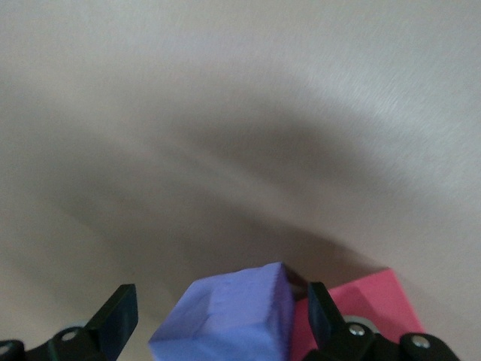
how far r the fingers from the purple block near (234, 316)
3.5 centimetres
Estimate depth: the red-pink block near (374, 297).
15.2 centimetres
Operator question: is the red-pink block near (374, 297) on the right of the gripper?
yep
